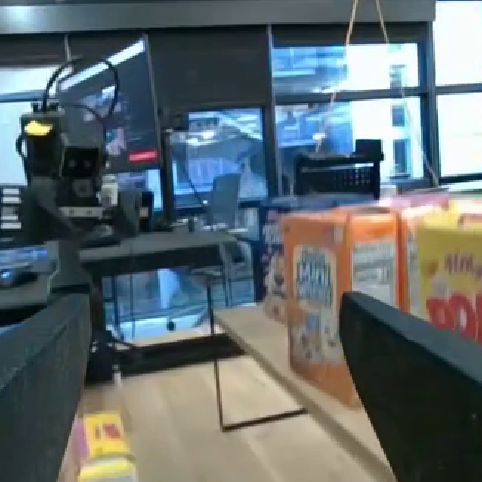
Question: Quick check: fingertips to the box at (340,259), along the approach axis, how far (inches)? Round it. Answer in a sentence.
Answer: The fingertips would draw even with the box at (340,259) after a forward move of 7 inches.

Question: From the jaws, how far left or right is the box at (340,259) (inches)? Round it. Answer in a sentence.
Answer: To line the gripper up with the box at (340,259), it needs to move 4 inches to the right.

